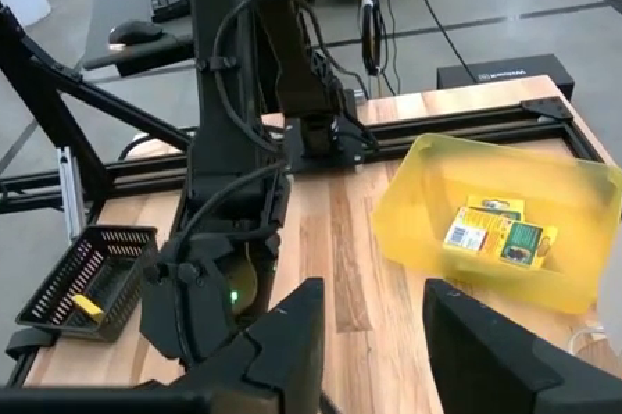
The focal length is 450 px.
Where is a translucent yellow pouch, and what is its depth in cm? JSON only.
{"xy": [497, 239], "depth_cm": 52.1}
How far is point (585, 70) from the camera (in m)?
2.28
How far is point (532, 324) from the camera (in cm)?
47.6
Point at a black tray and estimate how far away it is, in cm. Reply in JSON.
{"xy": [92, 279], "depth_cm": 59.3}
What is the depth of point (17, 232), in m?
1.98
